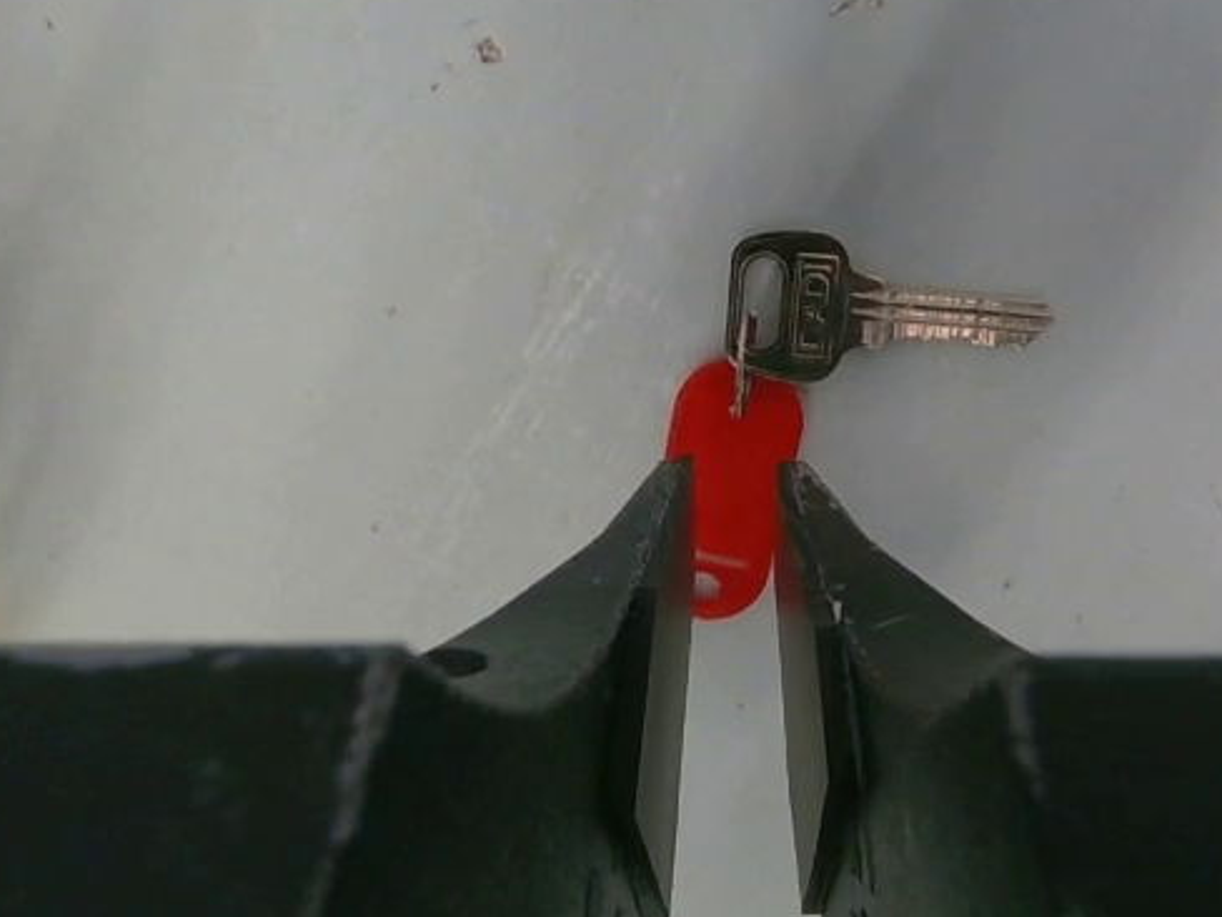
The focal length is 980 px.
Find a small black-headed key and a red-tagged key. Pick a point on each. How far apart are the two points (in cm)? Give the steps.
Small black-headed key: at (837, 311), depth ~ 16.1 cm
Red-tagged key: at (742, 449), depth ~ 16.7 cm
Difference across the image ~ 2.8 cm
Depth difference = 16.7 - 16.1 = 0.6 cm
Straight-line distance = sqrt(difference across the image**2 + depth difference**2) = sqrt(2.8**2 + 0.6**2) = 2.9 cm
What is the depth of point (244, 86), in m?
0.161
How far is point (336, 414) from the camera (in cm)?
17.4
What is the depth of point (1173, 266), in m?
0.158
